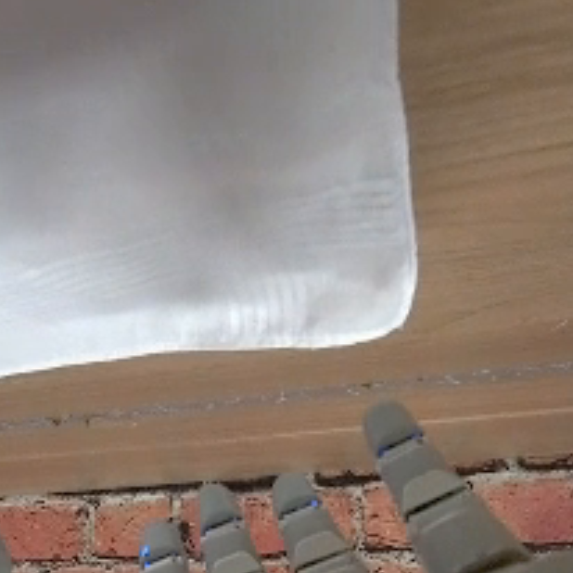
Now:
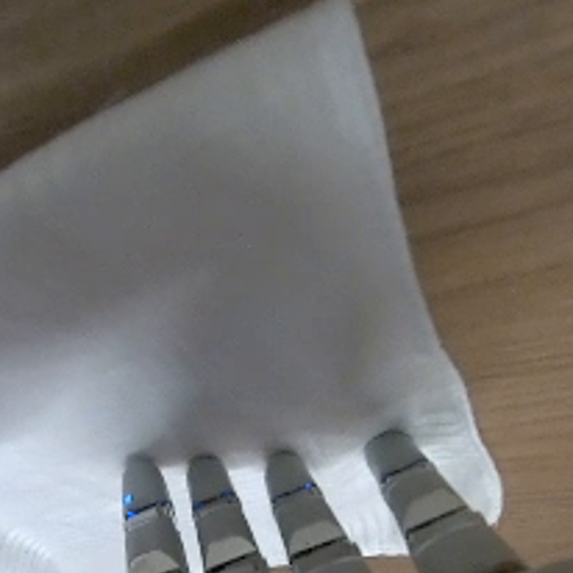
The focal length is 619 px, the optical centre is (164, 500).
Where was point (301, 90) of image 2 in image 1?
out of view
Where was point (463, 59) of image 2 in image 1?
out of view
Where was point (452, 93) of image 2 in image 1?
out of view
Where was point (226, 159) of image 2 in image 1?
out of view
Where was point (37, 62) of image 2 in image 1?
out of view
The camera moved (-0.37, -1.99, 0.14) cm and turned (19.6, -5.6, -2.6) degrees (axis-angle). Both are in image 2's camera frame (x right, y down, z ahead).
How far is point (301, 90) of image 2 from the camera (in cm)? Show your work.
Same point in image 1: out of view, so can't triangulate
Estimated depth ~ 8.9 cm
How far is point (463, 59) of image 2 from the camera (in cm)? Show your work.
Same point in image 1: out of view, so can't triangulate
Estimated depth ~ 8.5 cm
